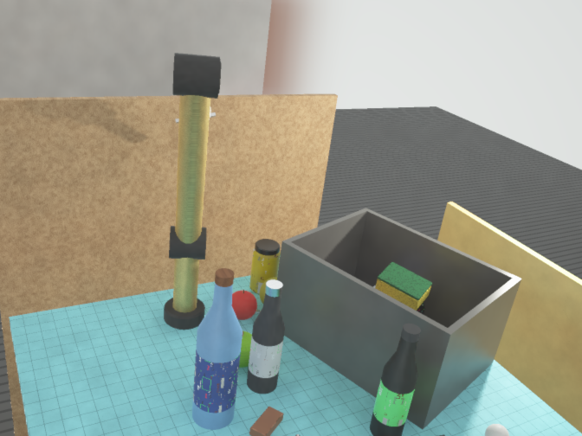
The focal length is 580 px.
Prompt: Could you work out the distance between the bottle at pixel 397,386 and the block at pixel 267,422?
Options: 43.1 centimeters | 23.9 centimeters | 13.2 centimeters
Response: 23.9 centimeters

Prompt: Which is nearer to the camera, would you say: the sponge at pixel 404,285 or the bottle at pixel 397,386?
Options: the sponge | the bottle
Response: the bottle

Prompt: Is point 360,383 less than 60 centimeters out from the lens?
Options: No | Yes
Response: No

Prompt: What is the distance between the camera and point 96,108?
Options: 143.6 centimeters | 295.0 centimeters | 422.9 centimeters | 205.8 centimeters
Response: 143.6 centimeters

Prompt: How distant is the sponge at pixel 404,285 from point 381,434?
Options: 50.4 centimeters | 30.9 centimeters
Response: 30.9 centimeters

